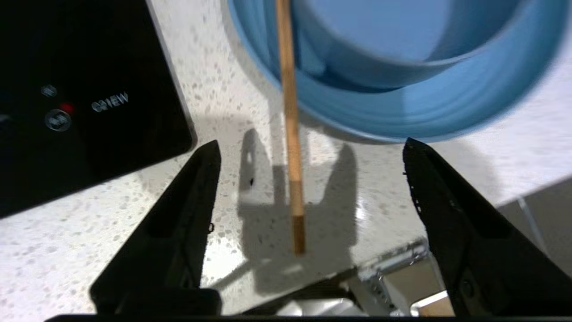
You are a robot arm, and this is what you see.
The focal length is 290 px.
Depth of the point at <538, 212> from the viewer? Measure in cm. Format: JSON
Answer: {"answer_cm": 56.5}
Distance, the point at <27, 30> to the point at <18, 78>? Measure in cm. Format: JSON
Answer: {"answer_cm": 3.2}
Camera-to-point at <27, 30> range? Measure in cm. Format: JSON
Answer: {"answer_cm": 18.9}
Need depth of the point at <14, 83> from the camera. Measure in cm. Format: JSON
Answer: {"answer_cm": 18.5}
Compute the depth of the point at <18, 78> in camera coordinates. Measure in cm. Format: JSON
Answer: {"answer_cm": 18.6}
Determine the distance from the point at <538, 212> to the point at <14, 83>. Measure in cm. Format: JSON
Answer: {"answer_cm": 78.9}
